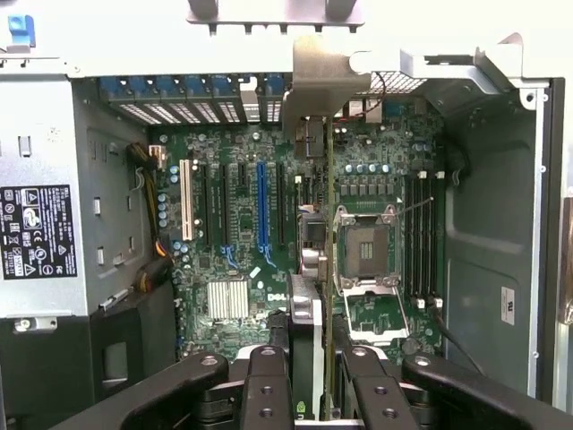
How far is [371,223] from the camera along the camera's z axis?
0.397 meters

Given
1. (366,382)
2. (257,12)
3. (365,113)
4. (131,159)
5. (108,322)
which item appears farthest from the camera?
(257,12)

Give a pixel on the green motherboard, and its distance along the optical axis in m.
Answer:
(235, 192), 0.390 m

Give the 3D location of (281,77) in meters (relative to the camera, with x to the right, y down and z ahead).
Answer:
(-0.003, -0.107, 0.266)

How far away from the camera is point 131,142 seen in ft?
1.111

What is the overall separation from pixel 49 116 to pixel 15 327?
148 mm

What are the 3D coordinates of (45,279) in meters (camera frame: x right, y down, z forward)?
(-0.168, 0.042, 0.244)

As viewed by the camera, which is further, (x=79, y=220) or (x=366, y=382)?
(x=79, y=220)

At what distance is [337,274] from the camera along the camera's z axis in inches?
15.69

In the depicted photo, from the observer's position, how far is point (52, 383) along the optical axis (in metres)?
0.247

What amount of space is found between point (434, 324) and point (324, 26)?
36.8 cm

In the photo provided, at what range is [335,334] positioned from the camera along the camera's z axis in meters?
0.128

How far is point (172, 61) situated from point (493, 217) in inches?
11.74

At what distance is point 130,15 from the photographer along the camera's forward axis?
38.9cm

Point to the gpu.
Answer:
(324, 81)

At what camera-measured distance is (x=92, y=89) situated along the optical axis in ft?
0.869

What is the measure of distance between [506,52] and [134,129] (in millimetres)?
322

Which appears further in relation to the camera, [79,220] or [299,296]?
[79,220]

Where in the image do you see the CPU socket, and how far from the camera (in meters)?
(368, 246), 0.400 meters

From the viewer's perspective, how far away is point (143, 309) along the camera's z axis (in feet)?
0.964
